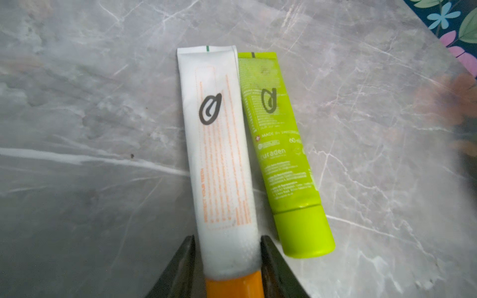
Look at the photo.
Operator: What's the real length of the green tube at (281,154), longest dimension? Measure in meters. Round it.
Robot: roughly 0.14 m
Operator: Would you mind estimating how wide the green tube at (281,154) is? Measure in meters. Round it.
Robot: roughly 0.03 m
Operator: Say how far the marble table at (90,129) is from the white toothpaste tube at (219,154). Measure in meters. Round it.
Robot: roughly 0.08 m
